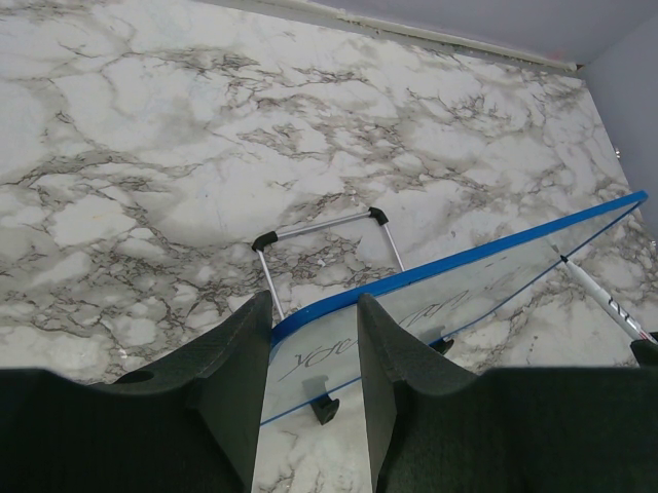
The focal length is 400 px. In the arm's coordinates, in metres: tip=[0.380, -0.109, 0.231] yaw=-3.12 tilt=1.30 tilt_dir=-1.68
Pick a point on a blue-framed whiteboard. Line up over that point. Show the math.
Blue-framed whiteboard: at (314, 331)
Where the gripper would land: (309, 305)
Gap right in the image ≈ 0.008 m
Gap up in the image ≈ -0.007 m
Image right, in the arm's axes = (cos(yaw), sin(yaw)) = (cos(-3.12), sin(-3.12)) = (-1.000, -0.022)
Image up, in the arm's axes = (-sin(yaw), cos(yaw)) = (0.022, -1.000)
Move = gap right · image right + gap up · image up = 0.008 · (-1.000, -0.022) + (-0.007) · (0.022, -1.000) = (-0.008, 0.007) m
Goal = tip + move = (0.380, -0.109) + (-0.008, 0.007) = (0.372, -0.102) m
Distance to move = √((-0.008)² + 0.007²) = 0.011 m
Lined up before moving (within 0.02 m)? 0.011 < 0.02, so yes
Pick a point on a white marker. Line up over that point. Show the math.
White marker: at (618, 313)
Where the gripper would land: (309, 305)
Gap right in the image ≈ 0.252 m
Gap up in the image ≈ 0.030 m
Image right, in the arm's axes = (cos(yaw), sin(yaw)) = (cos(-3.12), sin(-3.12)) = (-1.000, -0.022)
Image up, in the arm's axes = (-sin(yaw), cos(yaw)) = (0.022, -1.000)
Move = gap right · image right + gap up · image up = 0.252 · (-1.000, -0.022) + 0.030 · (0.022, -1.000) = (-0.251, -0.036) m
Goal = tip + move = (0.380, -0.109) + (-0.251, -0.036) = (0.129, -0.145) m
Distance to move = √((-0.251)² + (-0.036)²) = 0.254 m
Lined up before moving (within 0.02 m)? 0.254 ≥ 0.02, so no
